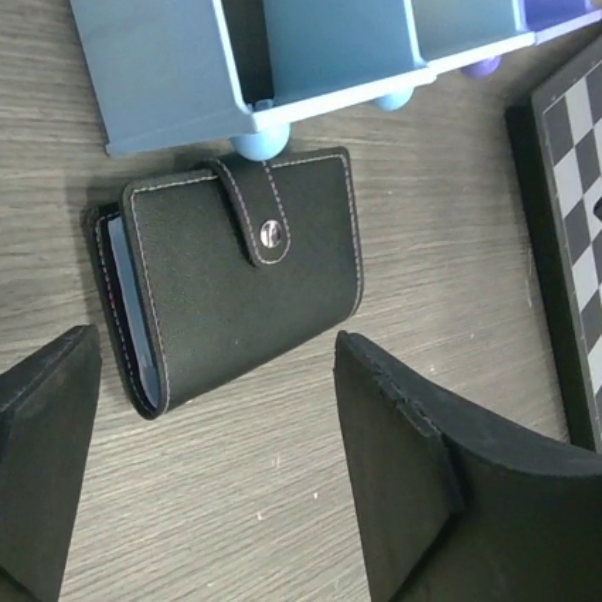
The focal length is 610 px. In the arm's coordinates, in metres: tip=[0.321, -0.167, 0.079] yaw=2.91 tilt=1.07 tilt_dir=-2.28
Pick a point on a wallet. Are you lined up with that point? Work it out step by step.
Wallet: pixel (227, 255)
Where the gripper would land, going straight down: (87, 323)
Offset right in the image: about 0.041 m
Offset up in the image: about 0.022 m
Image right, in the arm's axes = (cos(yaw), sin(yaw)) = (cos(2.91), sin(2.91)) = (-0.973, 0.230)
Image up, in the arm's axes = (-sin(yaw), cos(yaw)) = (-0.230, -0.973)
Move = offset right * image right + offset up * image up = 0.041 * (-0.973, 0.230) + 0.022 * (-0.230, -0.973) = (-0.045, -0.012) m
Goal = tip + move = (0.321, -0.167) + (-0.045, -0.012) = (0.276, -0.179) m
Length of the move = sqrt((-0.045)^2 + (-0.012)^2) = 0.047 m
Lined up (within 0.02 m)? 0.047 >= 0.02, so no
